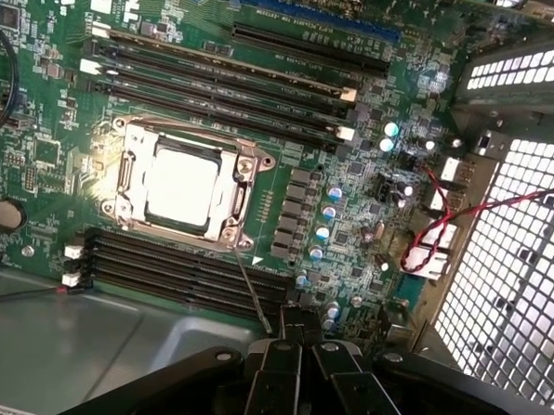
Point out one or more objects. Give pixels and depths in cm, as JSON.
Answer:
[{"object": "green motherboard", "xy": [57, 130], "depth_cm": 22.4}]

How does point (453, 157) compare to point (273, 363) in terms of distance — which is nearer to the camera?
point (273, 363)

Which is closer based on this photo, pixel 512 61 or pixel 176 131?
pixel 512 61

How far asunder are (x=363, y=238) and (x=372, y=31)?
0.383 feet

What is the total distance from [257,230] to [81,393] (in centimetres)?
12.8

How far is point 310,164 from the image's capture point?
8.79 inches

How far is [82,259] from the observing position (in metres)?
0.233

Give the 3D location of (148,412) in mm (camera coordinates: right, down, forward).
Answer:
(-28, 45, 78)

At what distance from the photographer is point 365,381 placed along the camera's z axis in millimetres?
86

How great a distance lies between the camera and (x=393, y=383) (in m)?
0.095

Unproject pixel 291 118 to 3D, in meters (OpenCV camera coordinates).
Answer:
(0.008, -0.053, 0.216)

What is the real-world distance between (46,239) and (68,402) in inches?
4.68

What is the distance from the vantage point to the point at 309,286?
0.803ft

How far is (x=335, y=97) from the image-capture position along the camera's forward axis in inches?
8.26

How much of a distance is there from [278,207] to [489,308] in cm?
12.4

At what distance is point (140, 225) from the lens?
0.773 ft

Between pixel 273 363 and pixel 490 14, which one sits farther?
pixel 490 14

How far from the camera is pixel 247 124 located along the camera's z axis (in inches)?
8.56
